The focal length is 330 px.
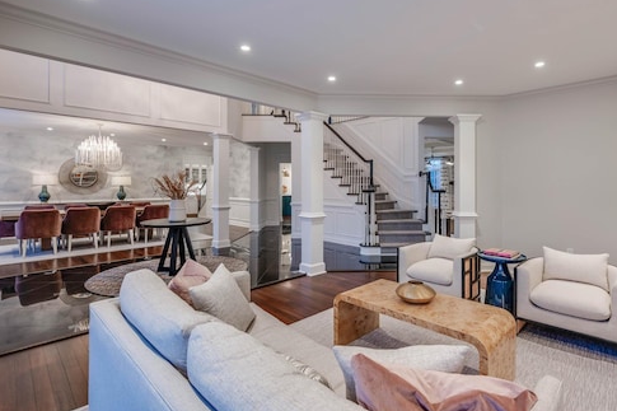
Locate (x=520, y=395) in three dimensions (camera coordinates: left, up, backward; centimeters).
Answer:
(-58, -51, -87)

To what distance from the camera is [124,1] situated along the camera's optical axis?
2582 millimetres

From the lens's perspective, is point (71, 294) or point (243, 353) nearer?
point (243, 353)

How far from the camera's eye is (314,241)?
4.93 m

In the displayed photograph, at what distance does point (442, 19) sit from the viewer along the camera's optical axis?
2.55 meters

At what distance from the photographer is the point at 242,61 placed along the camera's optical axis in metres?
3.72

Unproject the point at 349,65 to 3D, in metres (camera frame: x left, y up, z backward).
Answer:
(-0.49, 1.64, -3.69)

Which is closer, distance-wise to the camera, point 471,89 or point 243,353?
point 243,353

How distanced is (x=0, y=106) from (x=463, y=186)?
666 cm

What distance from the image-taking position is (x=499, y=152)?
4.82 m

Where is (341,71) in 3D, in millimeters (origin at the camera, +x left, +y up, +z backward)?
(-425, 1656, -3917)

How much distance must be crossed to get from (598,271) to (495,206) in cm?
227

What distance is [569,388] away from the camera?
2.11 meters

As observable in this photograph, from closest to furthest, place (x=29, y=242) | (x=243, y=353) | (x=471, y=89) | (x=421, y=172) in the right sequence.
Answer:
(x=243, y=353)
(x=471, y=89)
(x=421, y=172)
(x=29, y=242)

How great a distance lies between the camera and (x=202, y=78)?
3.82 metres

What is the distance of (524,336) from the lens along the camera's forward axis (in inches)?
111

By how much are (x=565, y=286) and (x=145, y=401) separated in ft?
10.5

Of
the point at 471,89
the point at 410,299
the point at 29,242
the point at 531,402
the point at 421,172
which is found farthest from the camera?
the point at 29,242

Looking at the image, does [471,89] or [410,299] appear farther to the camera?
[471,89]

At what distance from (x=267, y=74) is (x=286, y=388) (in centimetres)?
385

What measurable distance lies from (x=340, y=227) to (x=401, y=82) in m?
3.79

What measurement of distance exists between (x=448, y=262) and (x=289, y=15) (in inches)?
115

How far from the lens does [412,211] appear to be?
6943 mm
